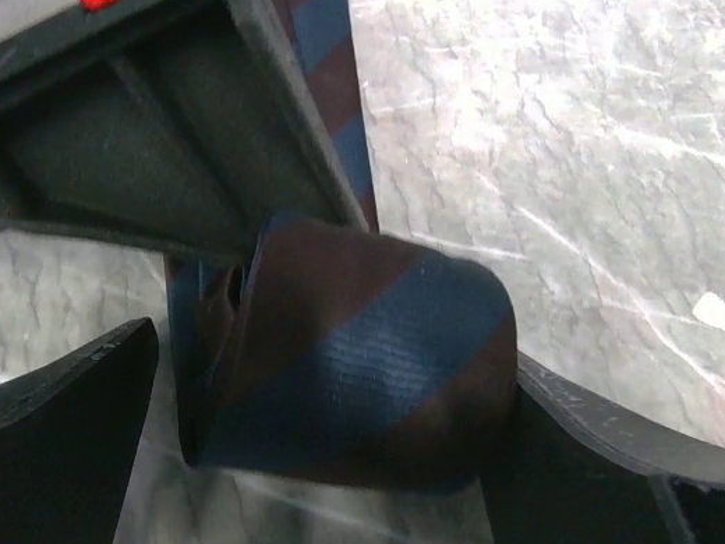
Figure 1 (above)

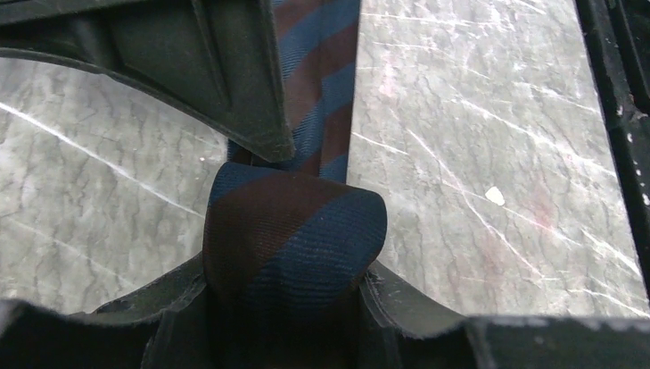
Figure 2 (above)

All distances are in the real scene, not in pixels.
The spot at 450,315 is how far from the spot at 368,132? 139 mm.
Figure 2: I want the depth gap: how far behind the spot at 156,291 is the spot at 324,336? 23 mm.
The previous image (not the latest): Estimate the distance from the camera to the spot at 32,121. 107 mm.
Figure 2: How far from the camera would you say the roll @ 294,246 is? 104 mm.
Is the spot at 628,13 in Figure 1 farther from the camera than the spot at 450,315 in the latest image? Yes.
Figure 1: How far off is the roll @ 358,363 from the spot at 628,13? 163 mm.
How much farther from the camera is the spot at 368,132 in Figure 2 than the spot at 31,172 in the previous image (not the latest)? 92 mm.
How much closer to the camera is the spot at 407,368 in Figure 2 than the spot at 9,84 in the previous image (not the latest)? 39 mm.
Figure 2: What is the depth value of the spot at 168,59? 139 mm.
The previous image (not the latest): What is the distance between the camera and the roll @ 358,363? 100 mm.
